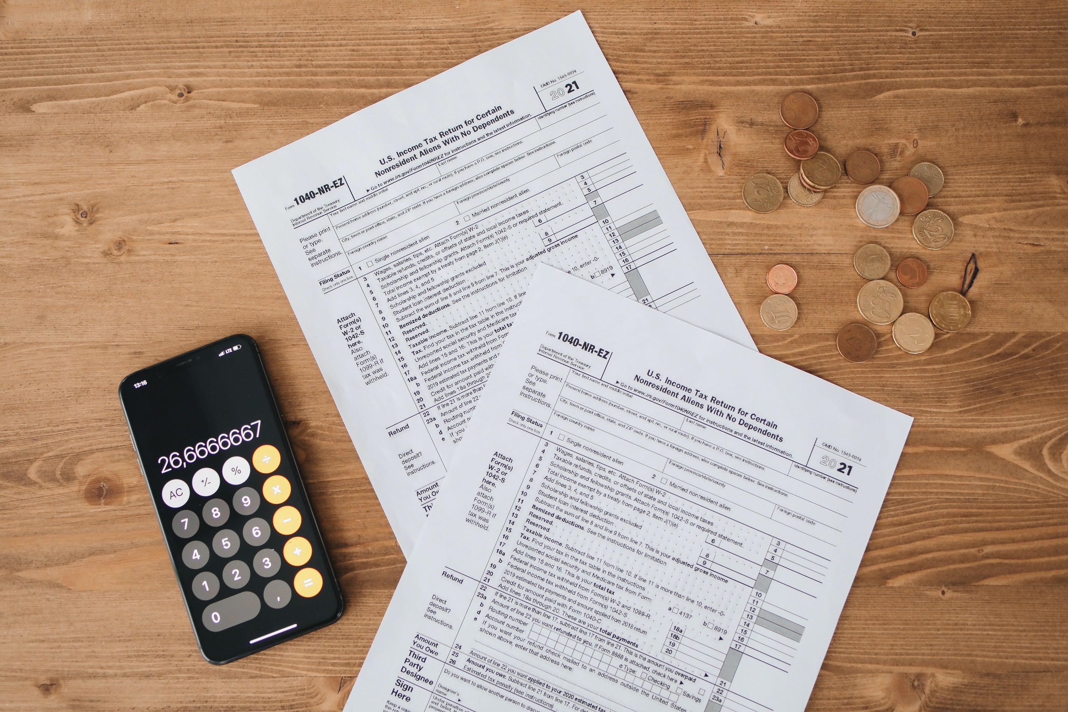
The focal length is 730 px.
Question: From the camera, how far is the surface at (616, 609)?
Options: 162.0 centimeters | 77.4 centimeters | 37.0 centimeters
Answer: 37.0 centimeters

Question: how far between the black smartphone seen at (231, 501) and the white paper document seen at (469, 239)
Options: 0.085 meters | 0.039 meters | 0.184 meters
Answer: 0.184 meters

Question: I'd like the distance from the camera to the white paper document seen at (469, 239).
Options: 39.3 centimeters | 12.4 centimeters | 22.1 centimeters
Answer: 39.3 centimeters

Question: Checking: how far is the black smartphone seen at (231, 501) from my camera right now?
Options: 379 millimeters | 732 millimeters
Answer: 379 millimeters

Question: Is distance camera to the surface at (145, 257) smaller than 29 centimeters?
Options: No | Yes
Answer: No

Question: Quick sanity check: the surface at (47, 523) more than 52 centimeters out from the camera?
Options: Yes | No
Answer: No

